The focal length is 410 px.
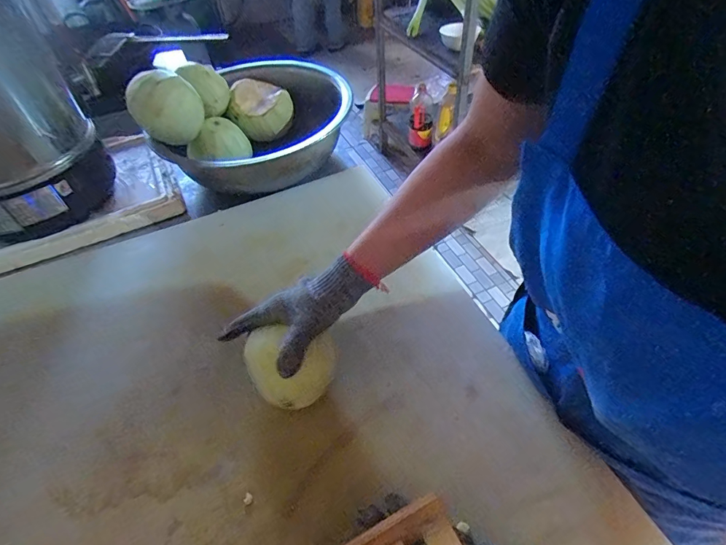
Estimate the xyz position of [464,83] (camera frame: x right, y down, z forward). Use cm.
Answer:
(32.8, -60.8, 132.2)

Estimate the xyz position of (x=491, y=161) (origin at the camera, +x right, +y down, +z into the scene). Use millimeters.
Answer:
(122, -105, 390)

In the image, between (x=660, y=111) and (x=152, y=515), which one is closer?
(x=660, y=111)

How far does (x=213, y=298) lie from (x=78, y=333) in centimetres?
19.0

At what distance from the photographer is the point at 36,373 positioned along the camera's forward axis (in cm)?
54.1

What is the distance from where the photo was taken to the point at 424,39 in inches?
60.54

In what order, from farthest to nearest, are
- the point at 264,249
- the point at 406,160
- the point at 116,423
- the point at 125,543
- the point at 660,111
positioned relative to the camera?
the point at 406,160 → the point at 264,249 → the point at 116,423 → the point at 125,543 → the point at 660,111

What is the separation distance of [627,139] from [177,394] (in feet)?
1.683

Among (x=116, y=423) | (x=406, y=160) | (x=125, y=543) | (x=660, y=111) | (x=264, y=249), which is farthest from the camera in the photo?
(x=406, y=160)

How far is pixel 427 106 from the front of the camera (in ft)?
5.739

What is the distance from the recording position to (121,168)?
0.824 metres

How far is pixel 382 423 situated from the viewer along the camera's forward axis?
0.473 metres

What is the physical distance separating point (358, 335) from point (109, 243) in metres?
0.480

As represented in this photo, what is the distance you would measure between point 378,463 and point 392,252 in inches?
8.89

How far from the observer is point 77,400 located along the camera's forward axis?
1.678 ft

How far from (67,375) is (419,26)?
156.4 cm

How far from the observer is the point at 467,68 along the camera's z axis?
4.286 ft

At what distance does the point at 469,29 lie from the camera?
1.251m

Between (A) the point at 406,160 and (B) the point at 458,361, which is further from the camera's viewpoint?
(A) the point at 406,160

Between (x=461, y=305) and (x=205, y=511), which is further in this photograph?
(x=461, y=305)

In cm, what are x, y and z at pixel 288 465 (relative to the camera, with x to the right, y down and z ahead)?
(-8.1, 20.8, 44.3)

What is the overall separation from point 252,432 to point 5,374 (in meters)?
0.361

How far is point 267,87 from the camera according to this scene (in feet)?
2.860
